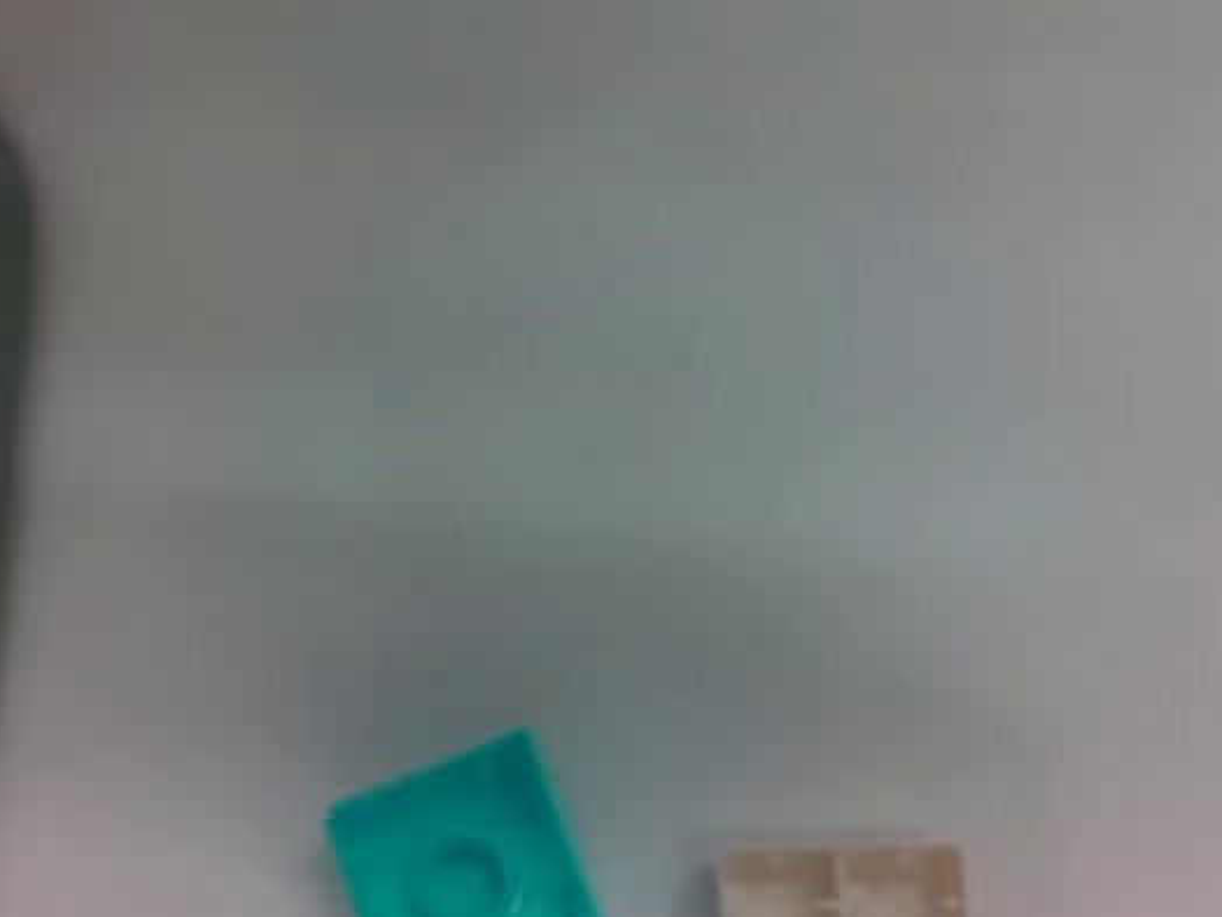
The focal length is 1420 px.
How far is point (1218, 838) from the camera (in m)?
0.192
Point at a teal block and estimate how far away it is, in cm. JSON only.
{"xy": [465, 908], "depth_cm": 19.5}
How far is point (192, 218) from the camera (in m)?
0.230
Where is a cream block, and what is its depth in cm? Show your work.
Position in the image: (845, 904)
Endpoints: (720, 912), (967, 905)
Size in pixels = sqrt((967 - 720)^2 + (912 - 905)^2) = 247 px
Actual size: about 3.1 cm
Depth = focal length * actual size / size in pixels = 1420 * 3.1 / 247 = 17.8 cm
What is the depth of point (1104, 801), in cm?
19.5
